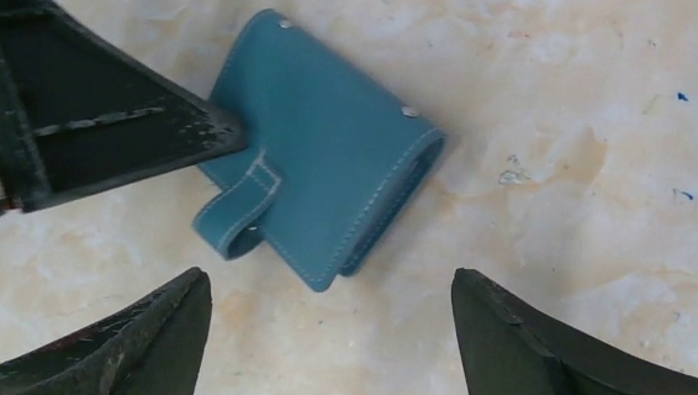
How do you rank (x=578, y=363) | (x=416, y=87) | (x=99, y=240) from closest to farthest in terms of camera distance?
1. (x=578, y=363)
2. (x=416, y=87)
3. (x=99, y=240)

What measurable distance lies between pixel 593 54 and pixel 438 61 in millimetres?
59

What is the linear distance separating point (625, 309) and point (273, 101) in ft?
0.513

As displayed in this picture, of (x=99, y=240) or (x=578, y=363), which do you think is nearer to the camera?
(x=578, y=363)

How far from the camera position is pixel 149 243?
0.270 meters

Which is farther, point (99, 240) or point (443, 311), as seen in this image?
point (99, 240)

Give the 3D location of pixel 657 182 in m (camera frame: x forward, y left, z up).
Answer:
(0.185, -0.108, 0.005)

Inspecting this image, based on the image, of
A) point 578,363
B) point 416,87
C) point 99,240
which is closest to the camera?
point 578,363

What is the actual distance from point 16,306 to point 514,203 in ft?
0.922

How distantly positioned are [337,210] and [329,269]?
0.023 m

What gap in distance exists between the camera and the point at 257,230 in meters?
0.225

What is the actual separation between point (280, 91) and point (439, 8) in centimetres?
7.5

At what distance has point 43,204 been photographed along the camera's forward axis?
172 millimetres

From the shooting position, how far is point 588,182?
0.635 ft

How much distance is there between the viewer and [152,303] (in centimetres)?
11.2

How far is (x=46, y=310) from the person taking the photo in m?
0.294

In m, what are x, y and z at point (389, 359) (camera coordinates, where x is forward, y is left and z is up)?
(0.215, -0.016, -0.066)

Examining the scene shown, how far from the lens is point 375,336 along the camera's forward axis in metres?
0.218

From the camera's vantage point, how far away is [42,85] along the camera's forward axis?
180 millimetres

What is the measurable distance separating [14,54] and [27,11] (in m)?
0.015

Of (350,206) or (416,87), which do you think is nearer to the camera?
(350,206)

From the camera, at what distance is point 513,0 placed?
212 millimetres

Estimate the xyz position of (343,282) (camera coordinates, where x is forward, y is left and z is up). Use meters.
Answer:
(0.226, 0.002, -0.036)
